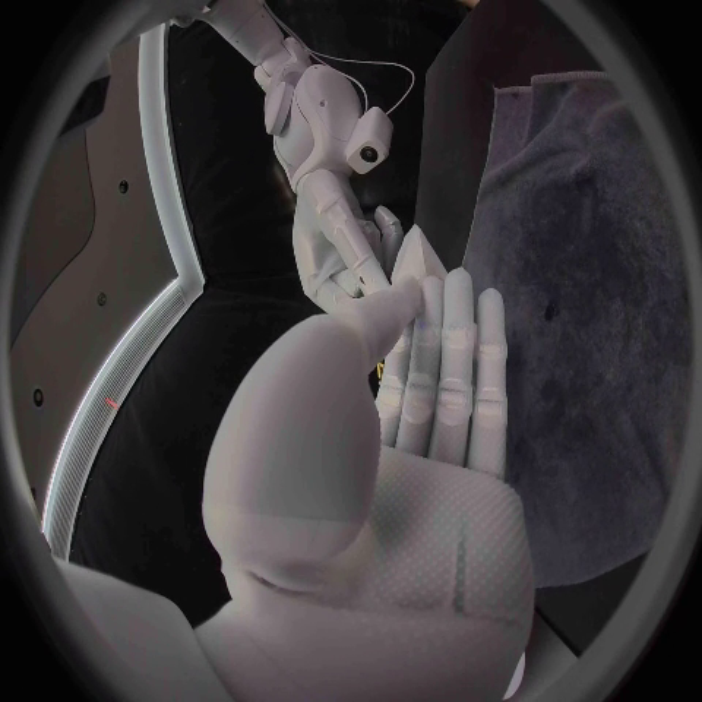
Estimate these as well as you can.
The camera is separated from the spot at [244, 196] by 100 cm.
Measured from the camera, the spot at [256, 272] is 132 cm away.
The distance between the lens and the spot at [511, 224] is 15 cm.
